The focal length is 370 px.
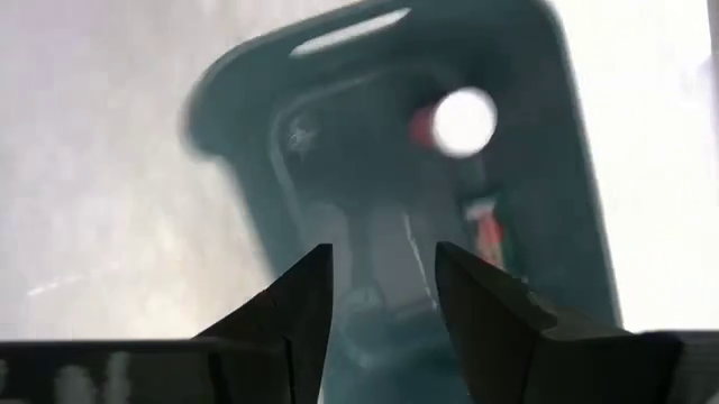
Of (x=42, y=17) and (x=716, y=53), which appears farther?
(x=716, y=53)

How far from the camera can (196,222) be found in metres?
0.22

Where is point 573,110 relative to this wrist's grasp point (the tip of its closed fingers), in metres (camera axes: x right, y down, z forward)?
(0.072, -0.053, 0.029)

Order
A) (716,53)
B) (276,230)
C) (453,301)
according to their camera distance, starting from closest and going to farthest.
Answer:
(453,301)
(276,230)
(716,53)

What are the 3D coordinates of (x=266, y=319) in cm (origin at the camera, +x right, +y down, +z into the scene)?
(-1.5, 2.0, 6.3)

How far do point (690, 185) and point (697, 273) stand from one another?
2.43 inches

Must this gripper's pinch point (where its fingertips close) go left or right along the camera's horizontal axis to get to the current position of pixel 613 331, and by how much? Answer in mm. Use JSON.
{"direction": "right", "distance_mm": 31}

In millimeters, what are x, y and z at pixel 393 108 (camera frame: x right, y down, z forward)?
(21, -53, 208)

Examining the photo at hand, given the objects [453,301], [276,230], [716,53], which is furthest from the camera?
[716,53]

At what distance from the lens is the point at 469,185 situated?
0.22 m

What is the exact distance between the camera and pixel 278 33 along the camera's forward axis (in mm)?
127

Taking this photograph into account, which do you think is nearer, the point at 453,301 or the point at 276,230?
the point at 453,301

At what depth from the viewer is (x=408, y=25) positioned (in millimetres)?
148

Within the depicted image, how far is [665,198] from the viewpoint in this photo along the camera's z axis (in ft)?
0.76

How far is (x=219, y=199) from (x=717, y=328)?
1.133 feet

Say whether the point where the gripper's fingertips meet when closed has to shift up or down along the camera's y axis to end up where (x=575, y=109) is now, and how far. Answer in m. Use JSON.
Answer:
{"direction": "up", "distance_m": 0.053}

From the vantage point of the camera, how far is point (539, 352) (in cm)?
5.8

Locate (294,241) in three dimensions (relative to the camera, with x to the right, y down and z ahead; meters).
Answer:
(-0.035, 0.023, 0.210)

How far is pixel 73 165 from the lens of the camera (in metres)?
0.21

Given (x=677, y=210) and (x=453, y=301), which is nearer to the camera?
(x=453, y=301)

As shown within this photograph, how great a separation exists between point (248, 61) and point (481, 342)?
118mm

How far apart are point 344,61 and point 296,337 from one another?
0.453ft

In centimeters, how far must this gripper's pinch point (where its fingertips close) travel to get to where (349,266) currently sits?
12.0

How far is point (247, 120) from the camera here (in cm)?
17.2

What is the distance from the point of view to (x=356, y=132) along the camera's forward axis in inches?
8.26

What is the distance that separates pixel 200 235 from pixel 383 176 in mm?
115

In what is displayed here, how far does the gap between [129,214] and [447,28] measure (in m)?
0.20
